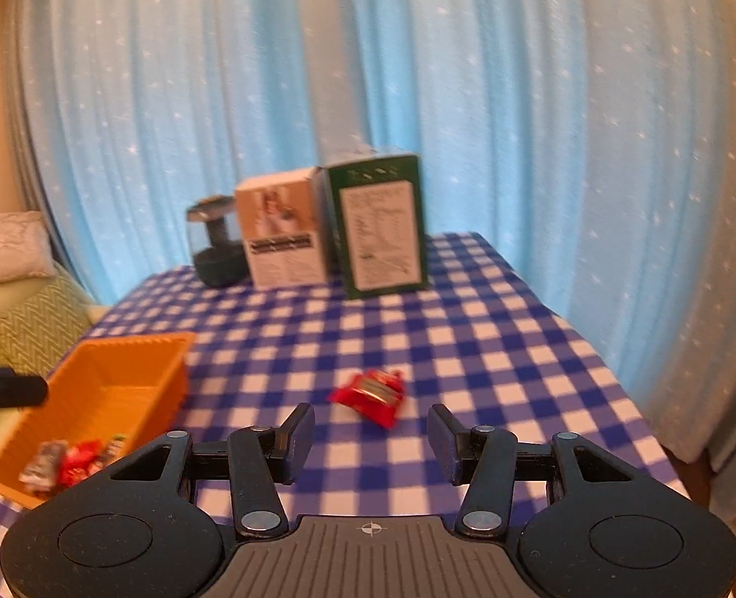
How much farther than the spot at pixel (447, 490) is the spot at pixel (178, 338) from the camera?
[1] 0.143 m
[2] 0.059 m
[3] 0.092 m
1

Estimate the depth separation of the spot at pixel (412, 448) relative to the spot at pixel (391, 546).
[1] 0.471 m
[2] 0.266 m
2

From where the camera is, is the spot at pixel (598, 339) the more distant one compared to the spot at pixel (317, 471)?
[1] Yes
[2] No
1

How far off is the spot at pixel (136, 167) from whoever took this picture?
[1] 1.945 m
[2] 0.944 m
2

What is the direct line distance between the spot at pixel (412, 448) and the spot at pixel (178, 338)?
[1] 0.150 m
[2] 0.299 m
2

